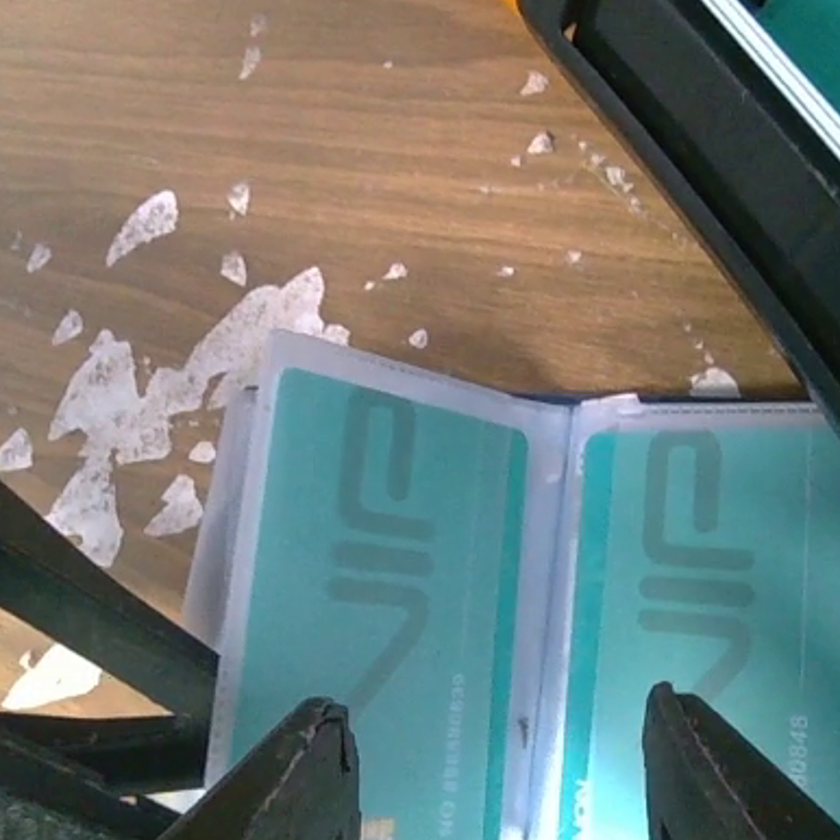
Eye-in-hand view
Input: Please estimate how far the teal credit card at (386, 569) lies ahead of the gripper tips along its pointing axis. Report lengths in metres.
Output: 0.045
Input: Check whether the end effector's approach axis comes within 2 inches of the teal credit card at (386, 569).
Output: yes
